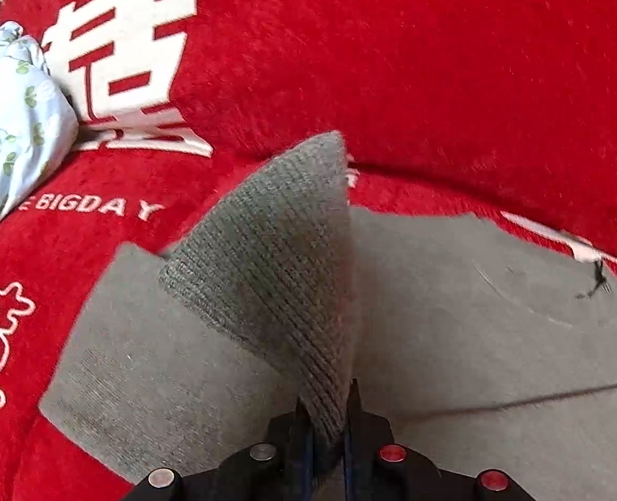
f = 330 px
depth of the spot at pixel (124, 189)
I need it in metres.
Approx. 0.326 m.
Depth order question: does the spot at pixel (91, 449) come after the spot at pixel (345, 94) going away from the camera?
No.
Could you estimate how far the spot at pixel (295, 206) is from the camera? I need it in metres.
Approx. 0.100 m.
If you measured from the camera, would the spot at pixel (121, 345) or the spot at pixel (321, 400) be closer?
The spot at pixel (321, 400).
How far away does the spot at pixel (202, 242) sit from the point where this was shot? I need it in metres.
Approx. 0.096 m.
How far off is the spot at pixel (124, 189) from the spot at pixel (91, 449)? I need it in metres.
Approx. 0.289 m.
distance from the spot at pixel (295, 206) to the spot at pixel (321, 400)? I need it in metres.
Approx. 0.060 m.
